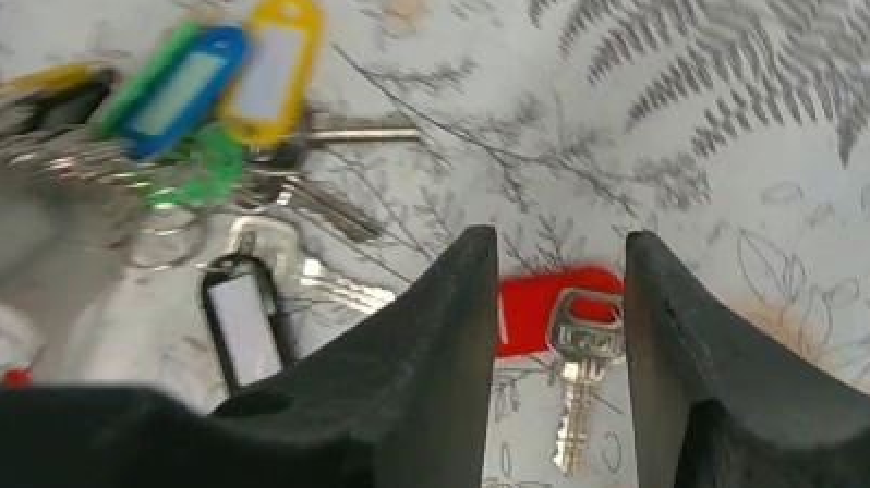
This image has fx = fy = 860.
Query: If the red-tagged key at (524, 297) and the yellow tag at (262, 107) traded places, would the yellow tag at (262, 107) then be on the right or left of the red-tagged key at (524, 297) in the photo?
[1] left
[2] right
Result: 2
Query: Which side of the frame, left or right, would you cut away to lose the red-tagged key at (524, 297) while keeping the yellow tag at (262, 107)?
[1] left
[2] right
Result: 2
